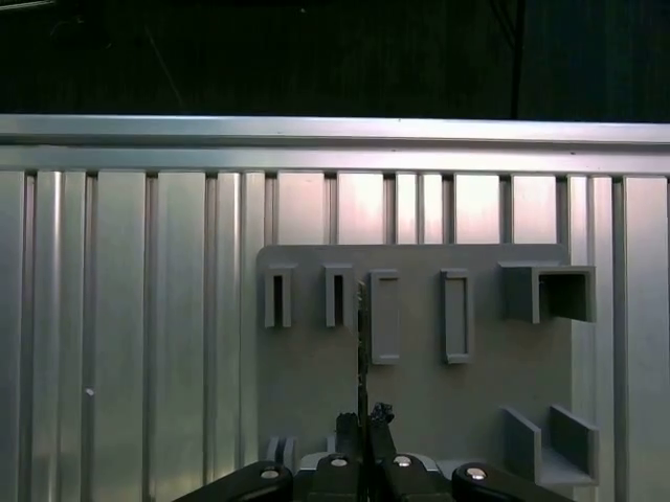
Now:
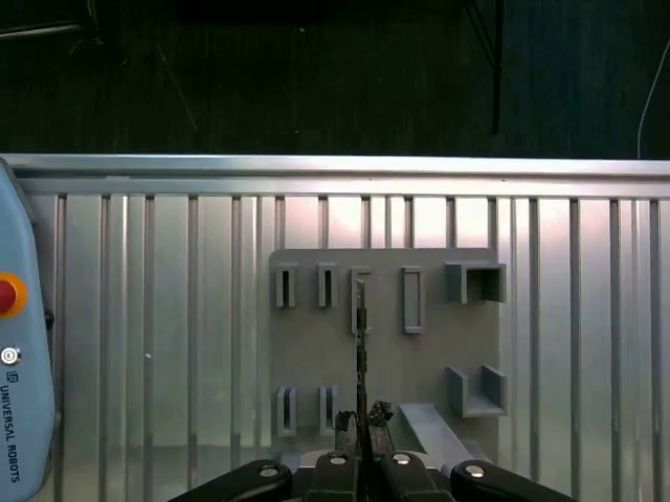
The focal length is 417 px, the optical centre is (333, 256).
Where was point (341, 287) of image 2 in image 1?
[357, 298]
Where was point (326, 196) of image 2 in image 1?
[334, 172]
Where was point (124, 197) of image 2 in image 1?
[56, 173]
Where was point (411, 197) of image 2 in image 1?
[452, 174]
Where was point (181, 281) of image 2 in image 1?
[135, 290]
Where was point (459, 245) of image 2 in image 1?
[517, 240]
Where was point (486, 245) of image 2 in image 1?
[554, 240]
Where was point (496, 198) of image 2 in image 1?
[568, 176]
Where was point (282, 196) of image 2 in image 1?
[274, 172]
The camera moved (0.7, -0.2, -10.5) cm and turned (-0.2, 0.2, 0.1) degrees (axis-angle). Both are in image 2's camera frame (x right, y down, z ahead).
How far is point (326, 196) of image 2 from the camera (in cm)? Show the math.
In image 1: (334, 172)
Lens distortion: small
Without the rotation = (334, 172) rotated by (0.2, -0.2, -0.1) degrees = (332, 170)
Shift in y = 170 - 196 = -26 px
Pixels from centre = 170 - 256 = -86 px
Depth = (focal length * move down - pixels from centre * move ahead) / shift = (417 * (-0.2) - (-86) * (-10.5)) / (-26) = (-83.4 - 903) / (-26) = -986.4 / (-26) = 37.9 cm
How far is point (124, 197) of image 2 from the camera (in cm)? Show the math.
In image 1: (56, 173)
Lens distortion: small
Without the rotation = (56, 173) rotated by (0.2, -0.2, -0.1) degrees = (54, 172)
Shift in x = 54 - 124 = -70 px
Pixels from centre = 54 - 333 = -279 px
Depth = (focal length * move right - pixels from centre * move ahead) / shift = (417 * 0.7 - (-279) * (-10.5)) / (-70) = (291.9 - 2929.5) / (-70) = -2637.6 / (-70) = 37.7 cm
